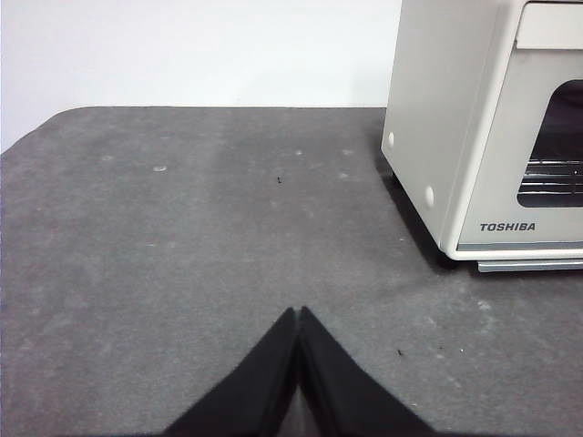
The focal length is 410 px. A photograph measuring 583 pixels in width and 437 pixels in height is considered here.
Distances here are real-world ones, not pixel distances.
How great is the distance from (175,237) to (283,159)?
0.20 m

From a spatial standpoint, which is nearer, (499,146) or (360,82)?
(499,146)

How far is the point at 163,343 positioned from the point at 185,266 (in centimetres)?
8.1

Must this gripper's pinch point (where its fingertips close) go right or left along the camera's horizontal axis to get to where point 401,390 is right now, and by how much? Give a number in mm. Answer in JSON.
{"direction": "right", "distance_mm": 59}

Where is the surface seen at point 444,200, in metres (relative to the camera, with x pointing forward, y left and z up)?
(0.309, -0.108, 0.014)

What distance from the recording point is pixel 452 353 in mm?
268

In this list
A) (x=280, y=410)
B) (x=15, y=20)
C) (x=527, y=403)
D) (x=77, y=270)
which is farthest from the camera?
(x=15, y=20)

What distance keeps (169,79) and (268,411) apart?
682mm

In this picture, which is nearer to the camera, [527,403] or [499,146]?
[527,403]

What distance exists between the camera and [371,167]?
0.51 metres

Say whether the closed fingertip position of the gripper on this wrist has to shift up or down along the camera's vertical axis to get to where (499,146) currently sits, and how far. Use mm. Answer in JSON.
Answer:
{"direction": "up", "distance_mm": 77}

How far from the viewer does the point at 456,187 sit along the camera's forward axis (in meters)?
0.29

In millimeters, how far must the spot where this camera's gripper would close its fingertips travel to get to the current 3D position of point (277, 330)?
19

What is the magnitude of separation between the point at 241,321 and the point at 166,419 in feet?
0.26

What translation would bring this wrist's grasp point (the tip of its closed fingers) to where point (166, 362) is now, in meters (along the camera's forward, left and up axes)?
(0.134, 0.083, -0.059)

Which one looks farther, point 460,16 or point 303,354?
point 460,16

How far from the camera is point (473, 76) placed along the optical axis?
0.26 meters

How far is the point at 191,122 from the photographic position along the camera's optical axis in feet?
2.09

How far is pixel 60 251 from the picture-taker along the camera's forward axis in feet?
1.15

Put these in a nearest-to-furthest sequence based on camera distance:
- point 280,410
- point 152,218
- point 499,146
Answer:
point 280,410, point 499,146, point 152,218

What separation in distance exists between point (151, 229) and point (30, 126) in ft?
1.55

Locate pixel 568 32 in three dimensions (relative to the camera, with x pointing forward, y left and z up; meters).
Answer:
(0.228, -0.149, 0.103)

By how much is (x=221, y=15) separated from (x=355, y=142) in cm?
28.6

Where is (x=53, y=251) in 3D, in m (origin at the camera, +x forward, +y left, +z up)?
(0.351, 0.207, -0.028)

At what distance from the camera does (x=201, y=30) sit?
2.098 feet

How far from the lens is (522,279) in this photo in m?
0.33

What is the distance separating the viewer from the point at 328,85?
0.70m
